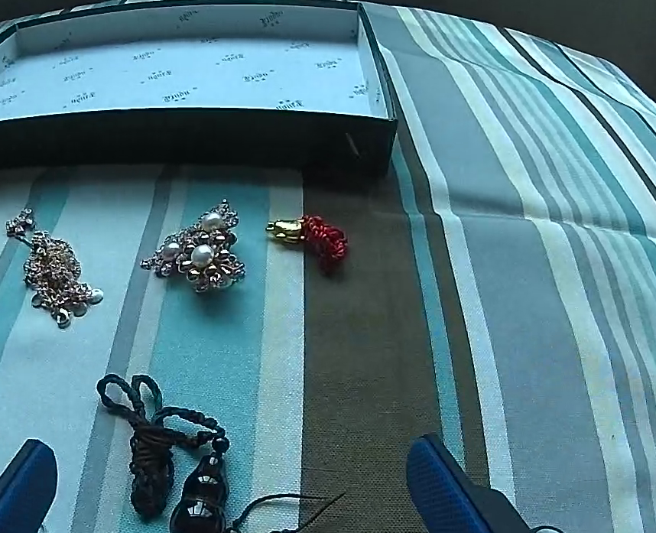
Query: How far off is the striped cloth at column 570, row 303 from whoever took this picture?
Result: 21.0 cm.
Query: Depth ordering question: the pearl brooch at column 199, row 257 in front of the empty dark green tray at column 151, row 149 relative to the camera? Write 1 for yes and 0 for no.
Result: 1
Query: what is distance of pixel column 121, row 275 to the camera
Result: 19.3 cm.
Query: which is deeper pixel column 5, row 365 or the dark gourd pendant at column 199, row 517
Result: Pixel column 5, row 365.
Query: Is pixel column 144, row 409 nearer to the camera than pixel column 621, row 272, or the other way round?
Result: Pixel column 144, row 409.
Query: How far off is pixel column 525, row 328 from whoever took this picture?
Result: 19.7 cm.
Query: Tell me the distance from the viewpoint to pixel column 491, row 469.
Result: 15.3 cm.
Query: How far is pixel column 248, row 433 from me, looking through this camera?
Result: 15.3 cm.
